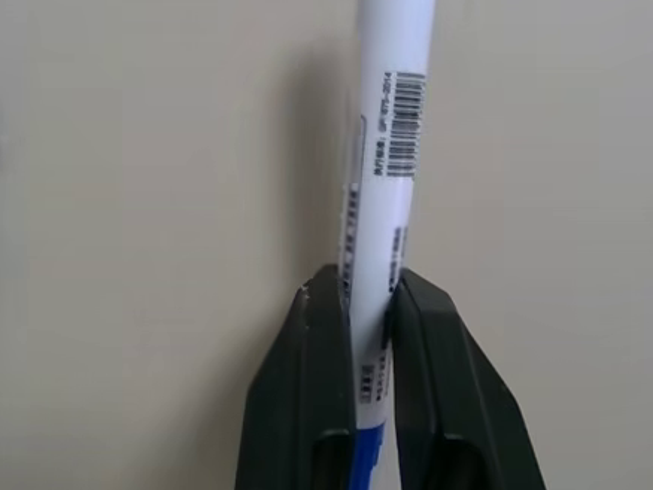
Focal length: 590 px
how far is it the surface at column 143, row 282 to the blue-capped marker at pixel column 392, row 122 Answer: 7.3 centimeters
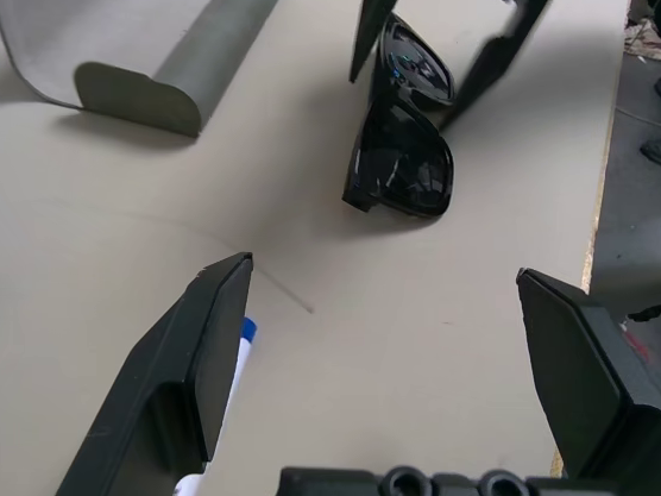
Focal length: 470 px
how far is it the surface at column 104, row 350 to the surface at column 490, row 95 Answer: 25.3 centimeters
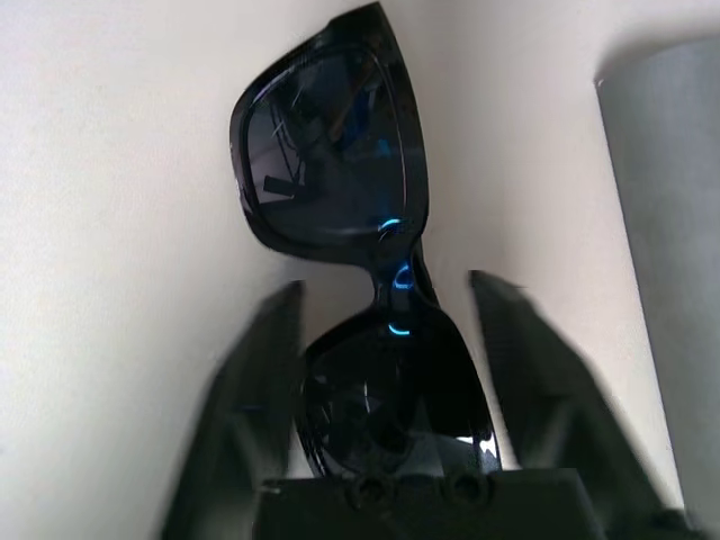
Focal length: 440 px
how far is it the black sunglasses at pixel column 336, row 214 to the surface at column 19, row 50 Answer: 10.2 centimeters
